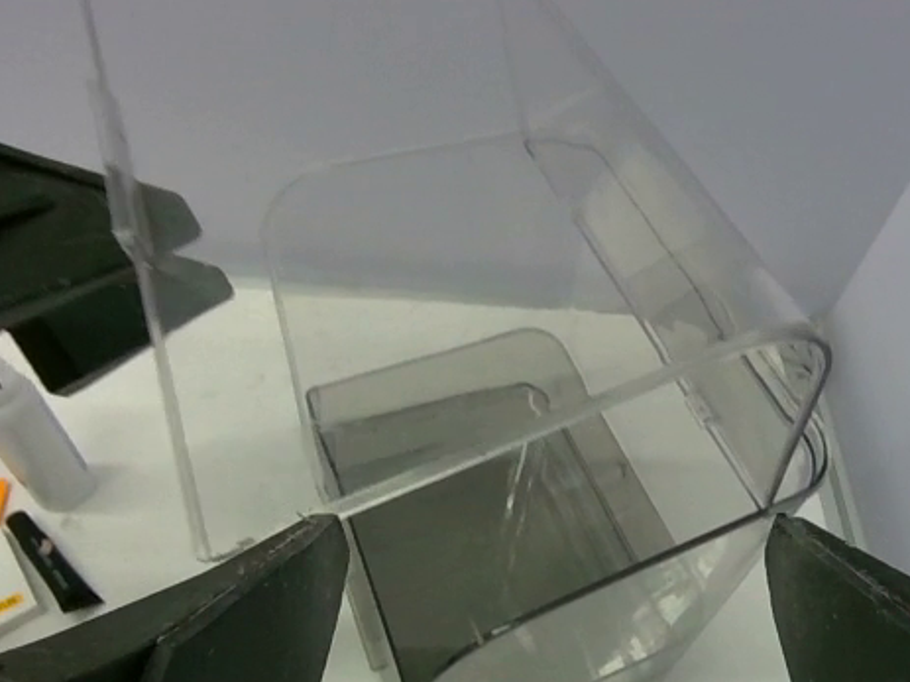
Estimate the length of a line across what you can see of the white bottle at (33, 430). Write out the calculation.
Physical span: about 4.7 cm
Endpoints: (0, 459), (54, 414)
Apparent span = sqrt((54 - 0)^2 + (459 - 414)^2) = 70 px
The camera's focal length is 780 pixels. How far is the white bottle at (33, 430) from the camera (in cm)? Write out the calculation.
Depth = focal length * physical span / apparent span = 780 * 4.7 / 70 = 52.4 cm
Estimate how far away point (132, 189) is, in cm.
21.0
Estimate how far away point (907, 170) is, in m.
0.672
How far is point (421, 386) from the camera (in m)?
0.531
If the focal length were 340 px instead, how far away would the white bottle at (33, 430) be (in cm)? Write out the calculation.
Depth = focal length * physical span / apparent span = 340 * 4.7 / 70 = 22.8 cm
